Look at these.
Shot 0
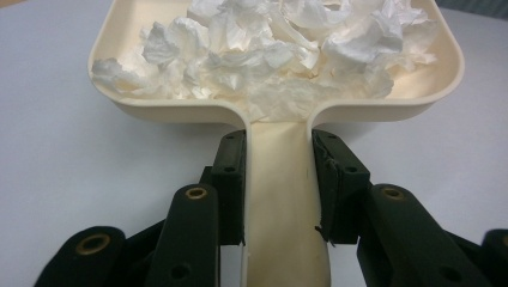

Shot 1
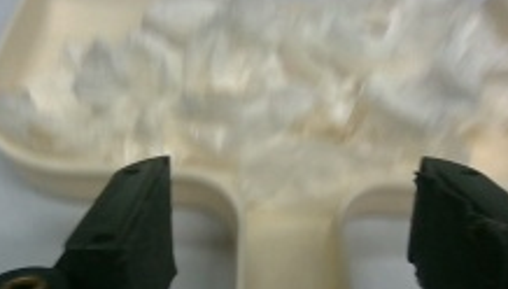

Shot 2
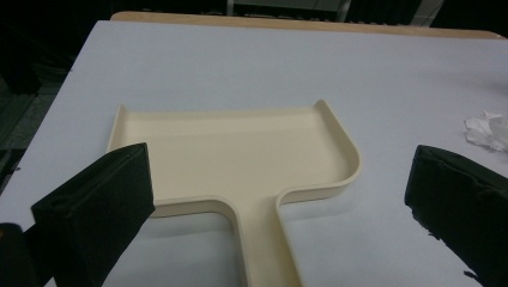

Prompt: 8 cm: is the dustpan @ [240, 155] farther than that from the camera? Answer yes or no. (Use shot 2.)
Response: Yes.

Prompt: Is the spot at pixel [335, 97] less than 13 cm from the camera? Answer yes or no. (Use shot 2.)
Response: No.

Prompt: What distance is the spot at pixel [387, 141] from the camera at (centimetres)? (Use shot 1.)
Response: The range from the camera to the spot at pixel [387, 141] is 15.3 cm.

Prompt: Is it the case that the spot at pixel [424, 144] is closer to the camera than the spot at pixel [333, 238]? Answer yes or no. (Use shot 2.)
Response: No.

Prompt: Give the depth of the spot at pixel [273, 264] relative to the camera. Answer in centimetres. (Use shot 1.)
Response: The spot at pixel [273, 264] sits 13.3 cm from the camera.

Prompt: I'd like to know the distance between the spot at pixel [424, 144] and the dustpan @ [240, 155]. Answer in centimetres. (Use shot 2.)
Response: Straight-line distance, the spot at pixel [424, 144] to the dustpan @ [240, 155]: 17.6 cm.

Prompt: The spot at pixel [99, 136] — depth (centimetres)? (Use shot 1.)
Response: The estimated depth of the spot at pixel [99, 136] from the camera is 15.3 cm.

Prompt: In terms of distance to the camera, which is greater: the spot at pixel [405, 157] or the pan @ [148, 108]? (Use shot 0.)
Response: Given the spot at pixel [405, 157] and the pan @ [148, 108], the farther one from the lens is the spot at pixel [405, 157].

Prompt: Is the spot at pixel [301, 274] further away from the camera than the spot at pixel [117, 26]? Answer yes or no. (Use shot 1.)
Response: No.

